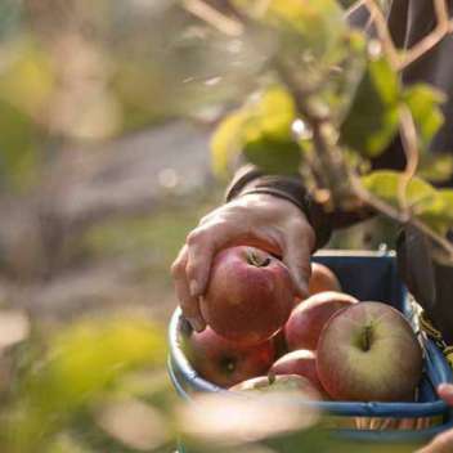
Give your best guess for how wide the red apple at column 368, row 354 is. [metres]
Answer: 0.079
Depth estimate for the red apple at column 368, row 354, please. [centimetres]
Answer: 110.6
